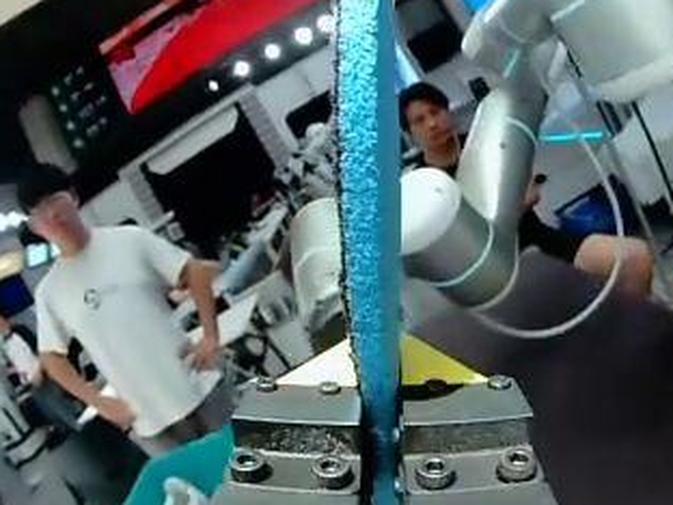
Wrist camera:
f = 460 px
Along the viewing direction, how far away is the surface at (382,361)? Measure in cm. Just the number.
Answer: 8.5
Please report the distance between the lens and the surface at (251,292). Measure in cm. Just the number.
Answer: 270.0
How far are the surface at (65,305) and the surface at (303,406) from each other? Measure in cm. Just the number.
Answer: 145.5
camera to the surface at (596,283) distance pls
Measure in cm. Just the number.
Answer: 74.8
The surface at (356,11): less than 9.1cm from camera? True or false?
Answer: true
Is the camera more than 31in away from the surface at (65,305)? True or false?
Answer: true
